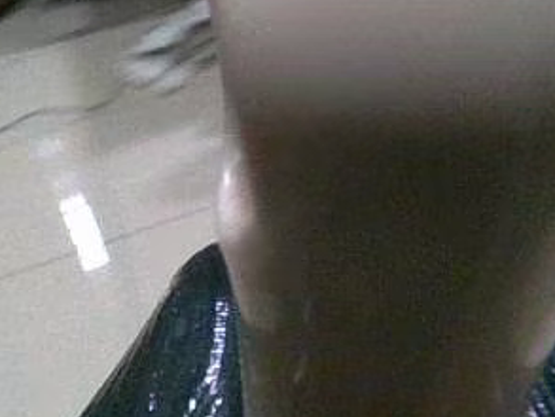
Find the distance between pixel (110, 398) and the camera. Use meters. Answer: 0.066 m
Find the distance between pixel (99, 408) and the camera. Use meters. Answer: 0.066 m
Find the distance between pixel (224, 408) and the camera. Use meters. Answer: 0.059 m
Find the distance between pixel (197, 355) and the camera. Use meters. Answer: 0.062 m
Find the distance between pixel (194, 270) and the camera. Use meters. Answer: 0.076 m
